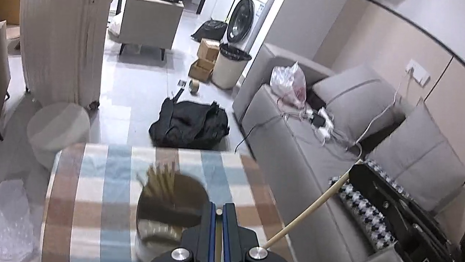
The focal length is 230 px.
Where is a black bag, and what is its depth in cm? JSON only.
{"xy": [188, 124], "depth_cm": 112.2}
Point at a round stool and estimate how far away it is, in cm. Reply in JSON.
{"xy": [57, 128], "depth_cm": 68.9}
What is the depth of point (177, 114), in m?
1.15
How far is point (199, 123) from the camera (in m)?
1.12
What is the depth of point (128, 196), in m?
0.47
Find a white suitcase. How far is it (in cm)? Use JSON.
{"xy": [64, 29], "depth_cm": 59.3}
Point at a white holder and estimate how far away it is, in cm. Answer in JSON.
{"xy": [159, 234], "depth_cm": 33.3}
